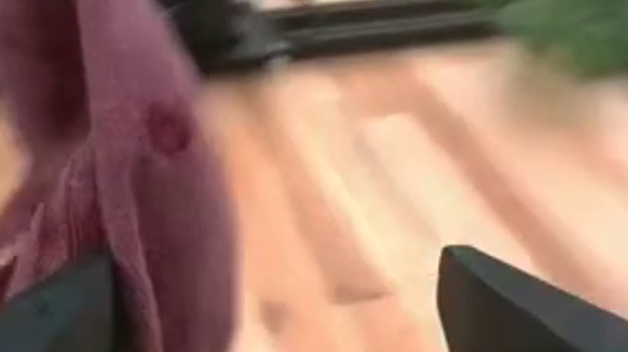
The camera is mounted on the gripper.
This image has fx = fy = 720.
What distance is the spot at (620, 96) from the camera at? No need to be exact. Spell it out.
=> Six hundred forty-three millimetres.
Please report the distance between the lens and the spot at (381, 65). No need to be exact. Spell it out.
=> Six hundred sixty-four millimetres.
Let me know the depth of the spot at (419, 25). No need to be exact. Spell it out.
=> Six hundred ninety-nine millimetres.
